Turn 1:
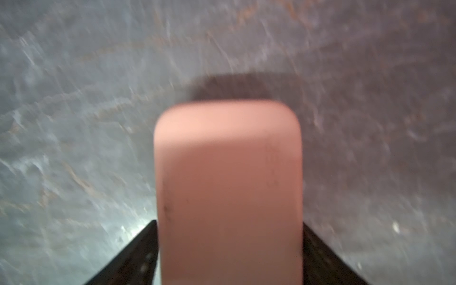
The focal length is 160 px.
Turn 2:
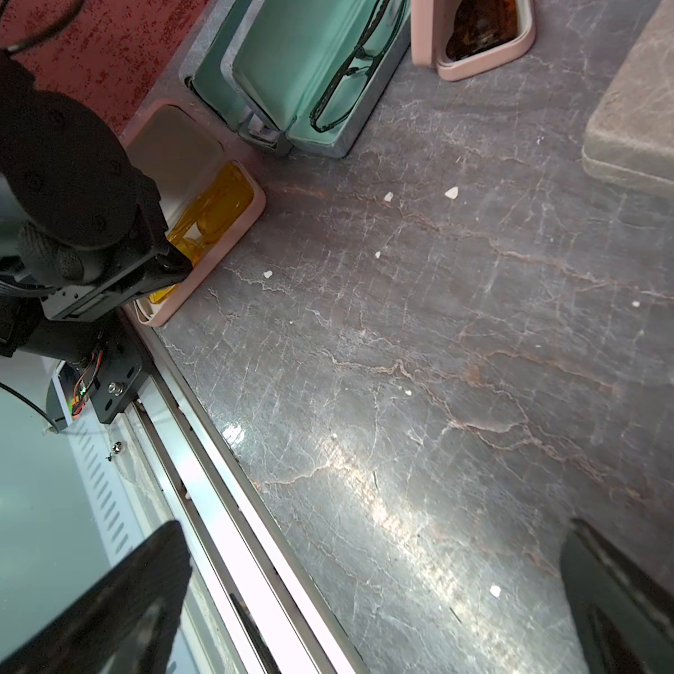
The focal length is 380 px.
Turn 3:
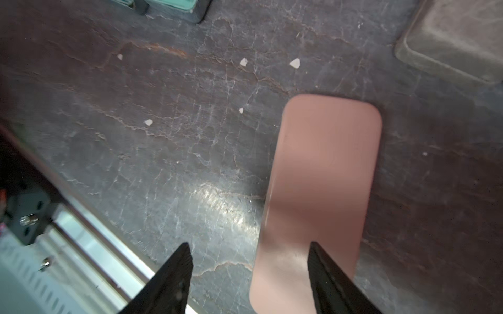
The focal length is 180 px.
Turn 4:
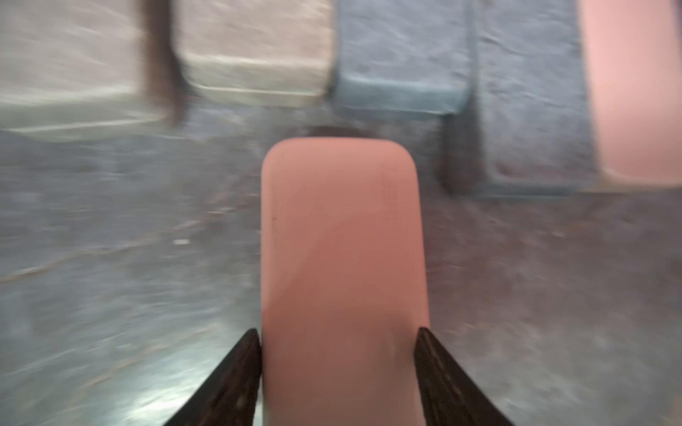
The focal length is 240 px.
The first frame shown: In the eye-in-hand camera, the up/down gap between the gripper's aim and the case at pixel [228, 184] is 4 cm up.
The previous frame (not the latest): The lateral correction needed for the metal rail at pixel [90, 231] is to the left.
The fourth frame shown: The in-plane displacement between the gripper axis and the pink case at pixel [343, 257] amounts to 0 cm right and 3 cm up.
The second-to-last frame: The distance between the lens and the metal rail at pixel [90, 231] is 20 cm.
